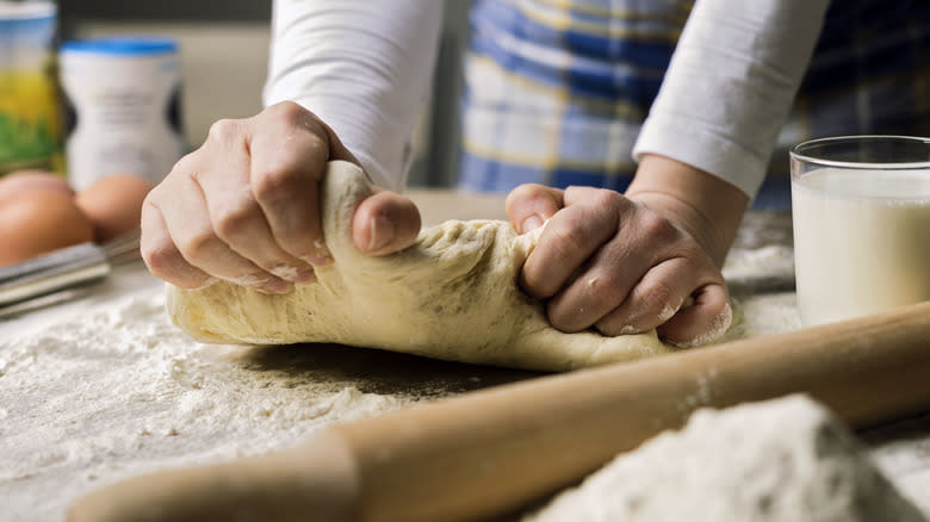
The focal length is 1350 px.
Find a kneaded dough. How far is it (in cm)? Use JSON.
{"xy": [407, 297], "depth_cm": 63.5}
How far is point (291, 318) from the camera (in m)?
0.66
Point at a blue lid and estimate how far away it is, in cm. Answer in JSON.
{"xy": [122, 45], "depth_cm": 106.7}
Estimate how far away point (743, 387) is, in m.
0.56
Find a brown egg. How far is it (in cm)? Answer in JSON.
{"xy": [113, 204], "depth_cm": 88.9}
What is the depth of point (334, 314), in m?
0.65
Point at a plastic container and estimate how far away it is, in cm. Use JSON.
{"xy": [122, 107], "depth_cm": 107.1}
